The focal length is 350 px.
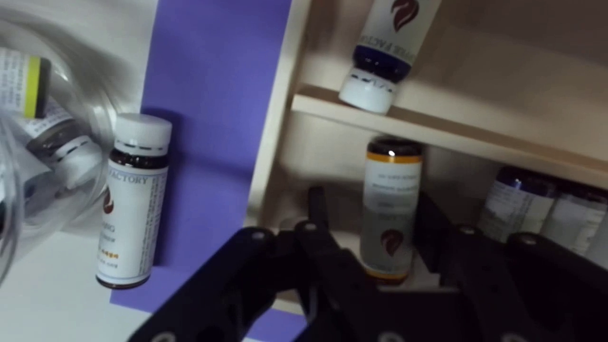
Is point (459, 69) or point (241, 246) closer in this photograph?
point (241, 246)

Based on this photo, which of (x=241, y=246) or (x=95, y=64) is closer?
(x=241, y=246)

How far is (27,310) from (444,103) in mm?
241

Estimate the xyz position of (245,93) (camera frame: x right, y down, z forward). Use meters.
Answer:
(-0.027, -0.036, 0.158)

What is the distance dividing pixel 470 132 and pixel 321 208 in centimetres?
7.1

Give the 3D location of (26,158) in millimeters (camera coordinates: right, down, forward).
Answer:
(-108, -5, 134)

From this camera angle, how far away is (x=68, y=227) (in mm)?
177

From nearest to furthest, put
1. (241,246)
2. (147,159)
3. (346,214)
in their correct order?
(241,246) < (147,159) < (346,214)

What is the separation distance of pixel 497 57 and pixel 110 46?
171 mm

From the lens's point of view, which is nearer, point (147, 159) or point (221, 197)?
point (147, 159)

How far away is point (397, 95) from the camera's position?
157 mm

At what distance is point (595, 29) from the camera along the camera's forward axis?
5.93 inches

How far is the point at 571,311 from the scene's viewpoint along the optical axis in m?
0.105

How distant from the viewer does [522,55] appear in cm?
15.3

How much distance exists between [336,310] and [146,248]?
11.2 centimetres

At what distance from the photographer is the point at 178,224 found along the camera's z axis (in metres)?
0.174

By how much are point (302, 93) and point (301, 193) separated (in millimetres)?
49

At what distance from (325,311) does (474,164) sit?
0.365 ft

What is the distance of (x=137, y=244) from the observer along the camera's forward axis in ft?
0.510

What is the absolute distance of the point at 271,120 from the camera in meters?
0.139

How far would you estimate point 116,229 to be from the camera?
15.0cm

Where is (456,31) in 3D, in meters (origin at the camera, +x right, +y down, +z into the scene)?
(0.065, -0.061, 0.151)

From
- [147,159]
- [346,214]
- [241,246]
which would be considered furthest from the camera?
[346,214]
